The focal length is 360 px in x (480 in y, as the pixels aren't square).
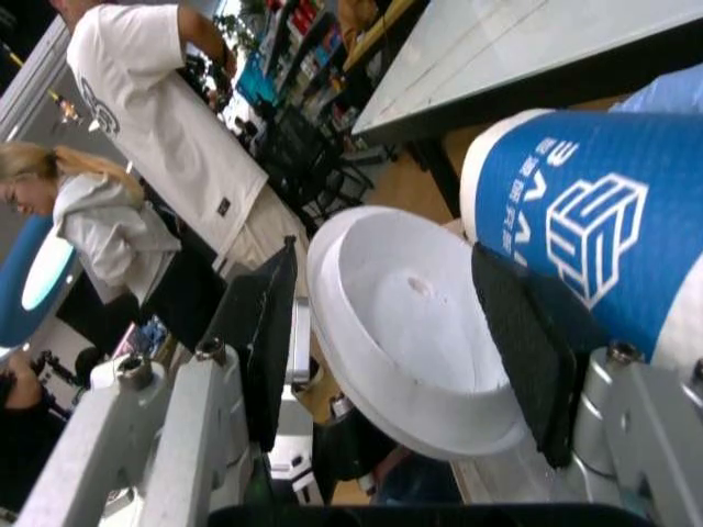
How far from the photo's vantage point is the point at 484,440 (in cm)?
13.3

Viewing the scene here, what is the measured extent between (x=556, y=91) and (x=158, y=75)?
1.081m

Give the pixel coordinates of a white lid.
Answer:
(400, 329)

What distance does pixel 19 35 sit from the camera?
10.530 ft

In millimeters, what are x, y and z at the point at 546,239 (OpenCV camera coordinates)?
(68, -7, 118)

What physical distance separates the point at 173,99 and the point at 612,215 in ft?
4.041

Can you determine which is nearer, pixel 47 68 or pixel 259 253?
pixel 259 253

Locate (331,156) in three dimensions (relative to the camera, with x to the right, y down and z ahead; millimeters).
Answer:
(-120, -726, 3047)

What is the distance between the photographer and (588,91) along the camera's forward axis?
302mm

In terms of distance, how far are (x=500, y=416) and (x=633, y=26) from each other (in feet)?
0.777

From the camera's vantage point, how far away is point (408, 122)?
22.94 inches

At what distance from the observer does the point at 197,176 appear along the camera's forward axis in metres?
1.153

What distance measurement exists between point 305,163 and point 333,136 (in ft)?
1.015

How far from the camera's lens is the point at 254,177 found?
1190mm

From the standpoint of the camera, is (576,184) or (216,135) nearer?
(576,184)

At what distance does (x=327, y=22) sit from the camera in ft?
9.035

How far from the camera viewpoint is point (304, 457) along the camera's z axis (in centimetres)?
19.8

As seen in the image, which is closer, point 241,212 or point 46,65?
point 241,212
